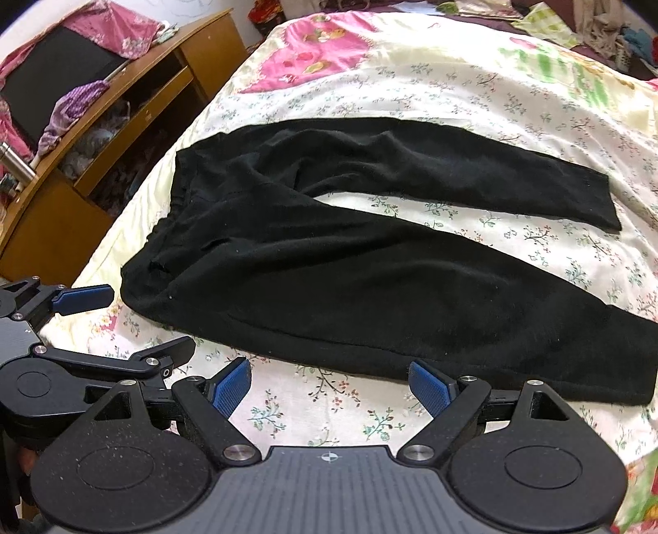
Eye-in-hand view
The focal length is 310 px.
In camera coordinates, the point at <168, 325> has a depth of 37.7 cm.
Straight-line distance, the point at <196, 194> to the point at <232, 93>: 37.3 cm.
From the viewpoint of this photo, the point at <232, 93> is 62.7 cm away.
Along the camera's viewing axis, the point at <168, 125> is 110.6 cm out.
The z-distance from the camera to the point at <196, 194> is 46.5 cm.
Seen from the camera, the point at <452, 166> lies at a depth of 39.3 cm.
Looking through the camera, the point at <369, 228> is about 34.1 cm away.
